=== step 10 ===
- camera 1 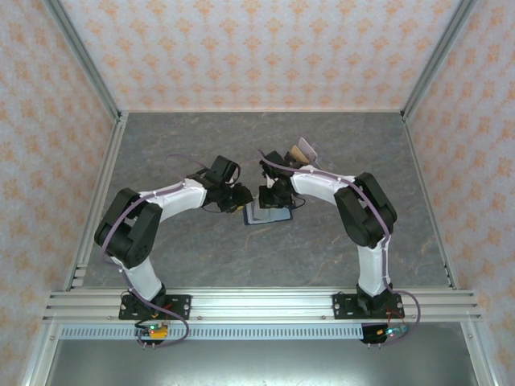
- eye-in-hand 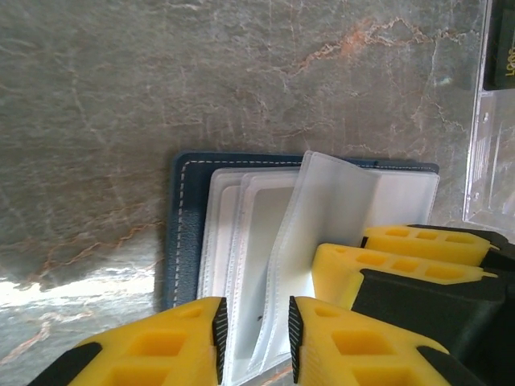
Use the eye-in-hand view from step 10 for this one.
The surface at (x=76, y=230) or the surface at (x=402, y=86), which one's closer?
The nearer one is the surface at (x=76, y=230).

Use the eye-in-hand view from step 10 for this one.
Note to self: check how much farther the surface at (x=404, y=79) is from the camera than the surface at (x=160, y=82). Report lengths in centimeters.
Estimated 6.1 cm.

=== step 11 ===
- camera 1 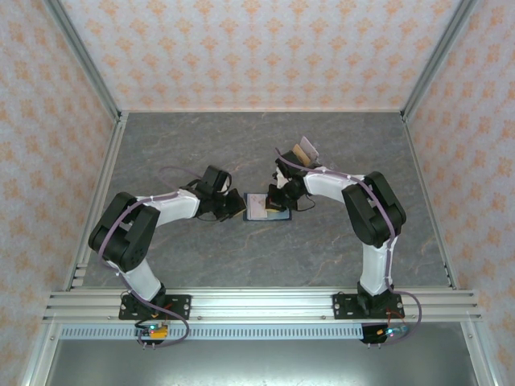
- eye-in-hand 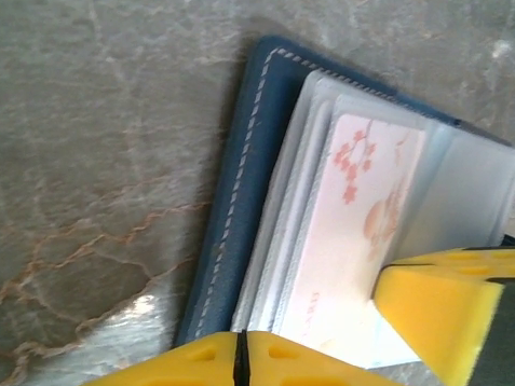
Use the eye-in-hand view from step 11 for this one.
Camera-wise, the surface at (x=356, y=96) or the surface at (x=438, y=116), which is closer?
Should be the surface at (x=356, y=96).

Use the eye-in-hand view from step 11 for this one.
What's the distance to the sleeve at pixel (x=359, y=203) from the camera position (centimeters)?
That's 12.6 cm.

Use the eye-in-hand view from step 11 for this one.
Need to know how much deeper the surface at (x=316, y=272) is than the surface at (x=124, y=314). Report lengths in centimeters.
Estimated 2.6 cm.

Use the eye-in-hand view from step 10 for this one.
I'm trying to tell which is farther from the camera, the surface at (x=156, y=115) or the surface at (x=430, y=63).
The surface at (x=430, y=63) is further.

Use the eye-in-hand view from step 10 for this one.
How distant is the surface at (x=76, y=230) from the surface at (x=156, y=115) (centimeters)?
Roughly 4.2 cm in a straight line.

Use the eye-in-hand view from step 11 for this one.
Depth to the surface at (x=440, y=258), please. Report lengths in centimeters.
I'd estimate 15.6 cm.

